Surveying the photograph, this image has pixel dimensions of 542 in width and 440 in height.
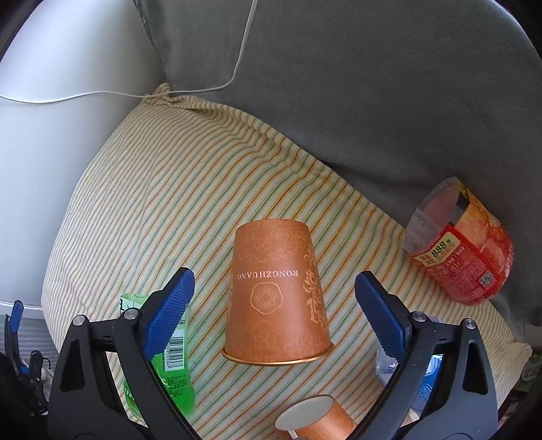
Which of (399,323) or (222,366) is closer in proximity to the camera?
(399,323)

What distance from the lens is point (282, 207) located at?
6.95 inches

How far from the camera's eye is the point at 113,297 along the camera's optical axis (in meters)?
0.165

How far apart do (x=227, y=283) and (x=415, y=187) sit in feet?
0.587

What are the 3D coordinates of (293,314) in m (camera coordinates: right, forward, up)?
(0.011, 0.094, -0.050)

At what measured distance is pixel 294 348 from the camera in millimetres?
85

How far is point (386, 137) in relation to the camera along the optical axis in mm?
133

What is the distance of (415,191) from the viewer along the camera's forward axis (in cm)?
15.0

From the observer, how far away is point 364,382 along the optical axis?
0.121m

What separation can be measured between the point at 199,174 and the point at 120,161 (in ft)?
0.447

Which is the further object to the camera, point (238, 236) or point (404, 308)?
point (238, 236)

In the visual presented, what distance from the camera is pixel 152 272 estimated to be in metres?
0.170

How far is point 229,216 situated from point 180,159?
0.089 meters

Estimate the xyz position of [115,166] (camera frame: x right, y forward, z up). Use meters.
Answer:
(-0.211, 0.216, 0.064)

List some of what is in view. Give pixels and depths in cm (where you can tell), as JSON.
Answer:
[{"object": "orange paper cup", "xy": [276, 294], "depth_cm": 9.9}, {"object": "red cut bottle", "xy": [464, 244]}, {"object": "striped cloth", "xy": [162, 189], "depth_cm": 19.4}, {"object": "grey cushion", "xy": [372, 84], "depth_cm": 10.5}]

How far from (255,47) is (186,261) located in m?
0.192

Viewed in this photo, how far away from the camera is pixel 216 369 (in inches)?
5.45

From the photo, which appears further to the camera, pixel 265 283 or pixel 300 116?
pixel 300 116
